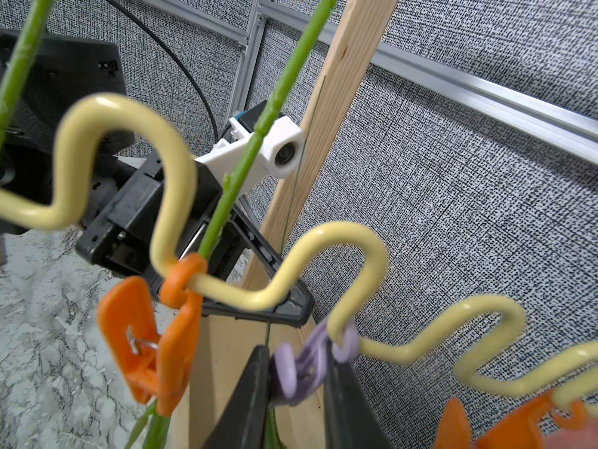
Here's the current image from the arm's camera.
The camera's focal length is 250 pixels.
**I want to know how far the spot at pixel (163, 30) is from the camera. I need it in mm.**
It's 637 millimetres away.

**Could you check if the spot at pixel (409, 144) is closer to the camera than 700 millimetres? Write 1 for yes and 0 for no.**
1

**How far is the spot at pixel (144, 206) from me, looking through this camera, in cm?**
It's about 12.0 centimetres away.

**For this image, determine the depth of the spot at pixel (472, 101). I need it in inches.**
It's about 11.8 inches away.

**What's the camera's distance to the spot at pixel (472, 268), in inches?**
13.4 inches or so.

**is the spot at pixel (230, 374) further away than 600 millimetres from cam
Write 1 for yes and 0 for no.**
0

